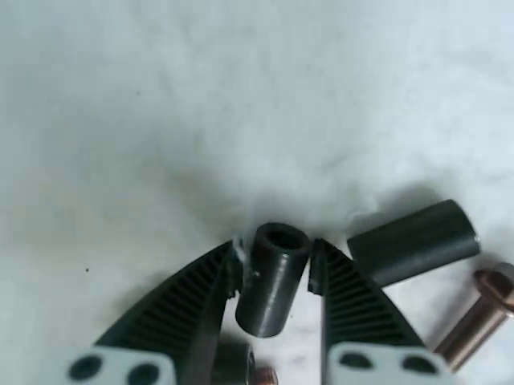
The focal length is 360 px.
Query: Give me the direct distance from the copper-coloured flanged bolt @ (474, 317) to the black cylindrical sleeve @ (272, 281). Tell me briefly.
Result: Around 0.07 m.
Query: What does the black cylindrical sleeve measure across? Tell me briefly.
Result: About 0.02 m, judging by the image.
Query: what depth is the black cylindrical sleeve at
Tell me briefly.
Result: Close to 0.11 m.
Query: What depth would a depth sensor at the camera report for the copper-coloured flanged bolt? Tell me briefly.
Result: 0.12 m, roughly.
Query: How long is the black cylindrical sleeve at its longest point? Tell me briefly.
Result: I'd say 0.04 m.
